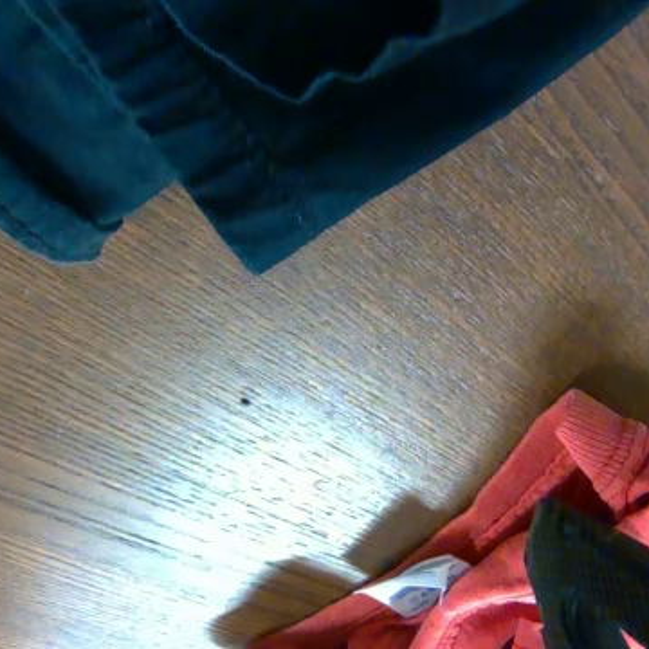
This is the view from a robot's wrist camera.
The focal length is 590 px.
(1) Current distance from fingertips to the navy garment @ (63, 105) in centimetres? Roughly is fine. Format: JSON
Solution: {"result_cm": 7}
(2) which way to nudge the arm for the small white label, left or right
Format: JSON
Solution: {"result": "right"}
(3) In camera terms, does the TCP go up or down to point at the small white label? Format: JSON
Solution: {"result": "down"}
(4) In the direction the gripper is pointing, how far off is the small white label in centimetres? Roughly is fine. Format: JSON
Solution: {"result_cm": 7}
